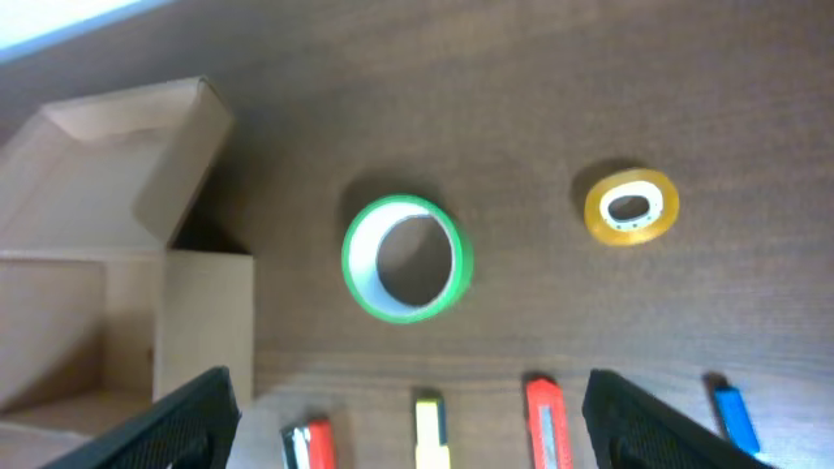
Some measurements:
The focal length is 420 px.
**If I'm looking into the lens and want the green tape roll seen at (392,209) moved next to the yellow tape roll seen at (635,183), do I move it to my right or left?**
Left.

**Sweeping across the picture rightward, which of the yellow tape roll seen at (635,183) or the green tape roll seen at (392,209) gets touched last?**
The yellow tape roll.

